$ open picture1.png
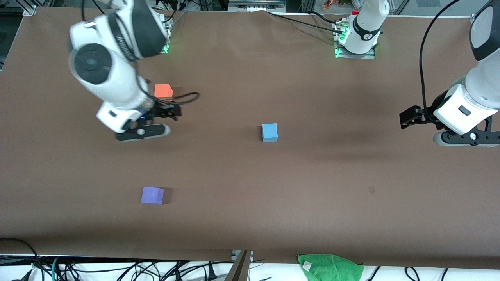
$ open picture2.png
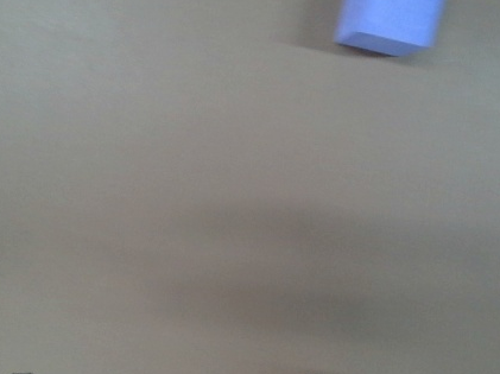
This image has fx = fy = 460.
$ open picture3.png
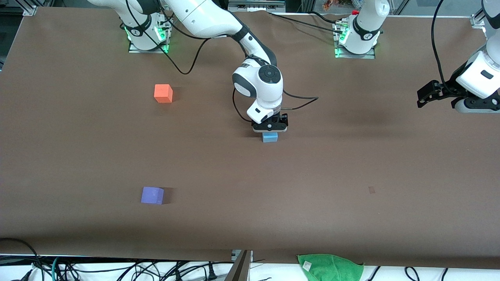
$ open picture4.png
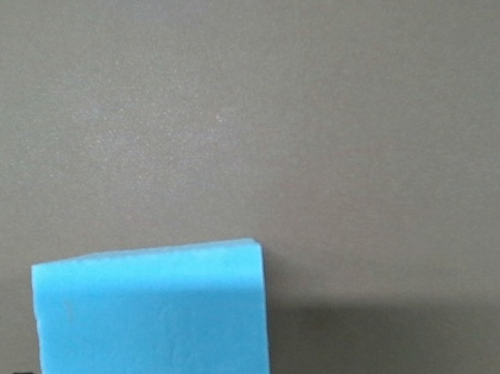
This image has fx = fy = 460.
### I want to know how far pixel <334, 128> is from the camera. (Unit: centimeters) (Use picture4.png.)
around 17.7 cm

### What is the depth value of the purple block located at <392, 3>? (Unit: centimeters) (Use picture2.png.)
around 37.5 cm

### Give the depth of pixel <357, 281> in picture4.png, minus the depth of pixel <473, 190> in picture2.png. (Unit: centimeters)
-29.7 cm

